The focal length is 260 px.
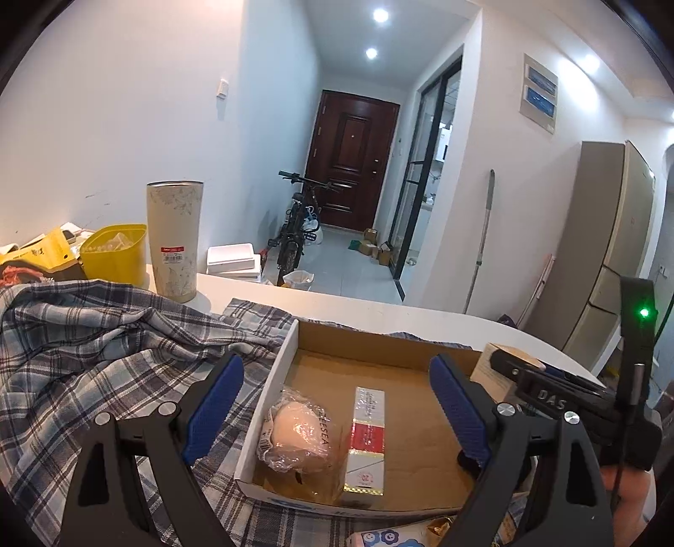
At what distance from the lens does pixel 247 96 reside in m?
1.136

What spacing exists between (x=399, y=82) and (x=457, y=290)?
125.90 inches

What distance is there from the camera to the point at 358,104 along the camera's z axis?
128.36 inches

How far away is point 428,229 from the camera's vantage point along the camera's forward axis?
160.0 centimetres

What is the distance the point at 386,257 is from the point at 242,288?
8.684ft

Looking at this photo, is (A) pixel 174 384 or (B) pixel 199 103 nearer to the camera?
(A) pixel 174 384

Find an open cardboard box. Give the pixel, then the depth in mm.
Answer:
[379,349], 278 mm

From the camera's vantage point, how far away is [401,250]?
255.2 centimetres

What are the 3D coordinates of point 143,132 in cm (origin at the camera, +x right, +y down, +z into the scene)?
(-61.0, -47.8, 53.5)

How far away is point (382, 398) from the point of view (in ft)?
0.586

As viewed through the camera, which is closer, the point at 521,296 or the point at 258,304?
the point at 258,304

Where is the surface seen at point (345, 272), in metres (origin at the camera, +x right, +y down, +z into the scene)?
(0.088, -0.114, 2.551)

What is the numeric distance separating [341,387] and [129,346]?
0.229 metres

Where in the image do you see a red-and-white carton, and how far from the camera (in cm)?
(367, 442), 14.1 cm

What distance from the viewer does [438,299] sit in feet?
4.973

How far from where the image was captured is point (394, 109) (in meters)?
3.251

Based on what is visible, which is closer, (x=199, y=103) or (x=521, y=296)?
(x=199, y=103)

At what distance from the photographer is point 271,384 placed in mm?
189

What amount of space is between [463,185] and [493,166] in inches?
9.50

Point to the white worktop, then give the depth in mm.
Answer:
[337, 301], 433 mm
